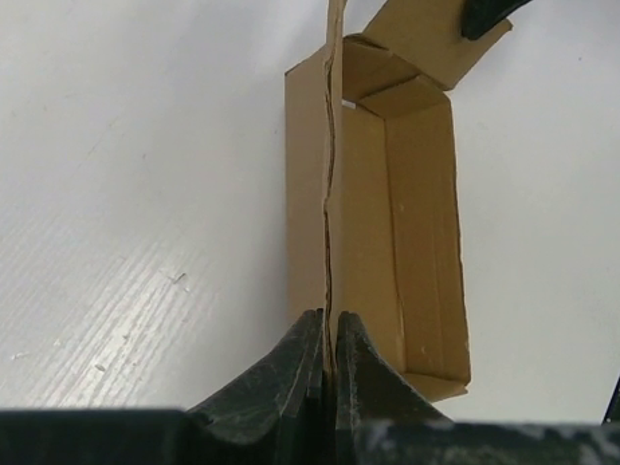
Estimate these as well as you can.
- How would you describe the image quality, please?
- Slightly soft and low in detail
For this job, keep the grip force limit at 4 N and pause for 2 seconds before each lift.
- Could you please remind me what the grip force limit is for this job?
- The grip force limit is 4 N.
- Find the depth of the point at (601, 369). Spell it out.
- Fourteen inches
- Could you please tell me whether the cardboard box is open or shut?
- The cardboard box is open.
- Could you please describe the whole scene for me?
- A brown cardboard box with flaps rests on a pale, whitish surface that has a few tiny specks on it. Dark gripper parts are visible along the bottom edge, and another dark shape shows near the top right.
